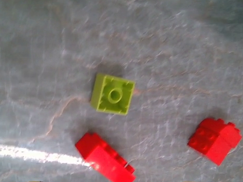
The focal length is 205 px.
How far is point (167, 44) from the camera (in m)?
0.218
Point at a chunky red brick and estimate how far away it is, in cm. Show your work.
Position in the image: (214, 140)
Edges: (198, 126), (232, 148)
Apparent size = √((232 − 198)² + (148 − 126)²) = 40 px
Physical size ≈ 5.2 cm
Distance = focal length × physical size ÷ apparent size = 205 × 5.2 ÷ 40 = 26.6 cm
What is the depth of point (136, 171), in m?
0.253
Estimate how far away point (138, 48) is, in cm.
20.6
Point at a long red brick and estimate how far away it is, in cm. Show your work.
Position in the image: (104, 160)
Edges: (97, 170), (115, 150)
Apparent size = √((115 − 97)² + (170 − 150)²) = 27 px
Physical size ≈ 2.5 cm
Distance = focal length × physical size ÷ apparent size = 205 × 2.5 ÷ 27 = 19.0 cm
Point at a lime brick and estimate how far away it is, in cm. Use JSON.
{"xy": [112, 93], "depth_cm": 19.1}
